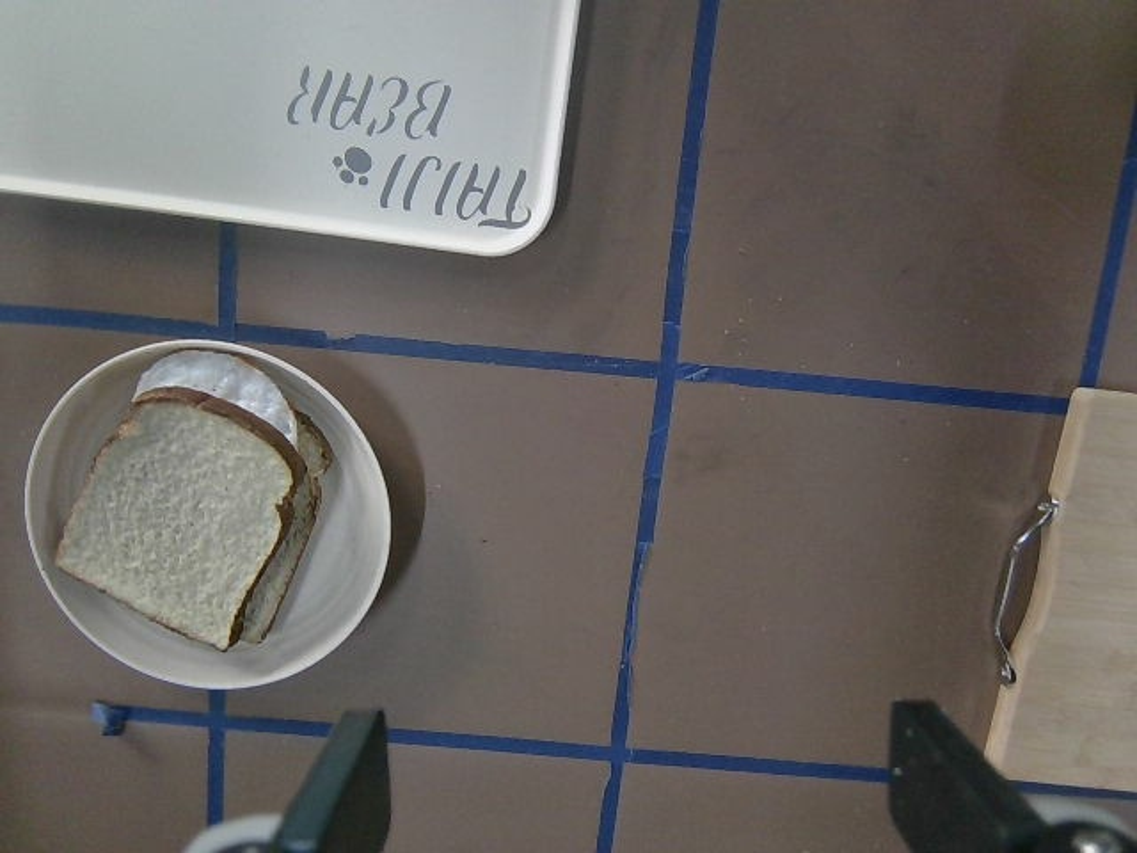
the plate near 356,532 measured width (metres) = 0.20
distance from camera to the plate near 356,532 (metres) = 0.47
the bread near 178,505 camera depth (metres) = 0.43
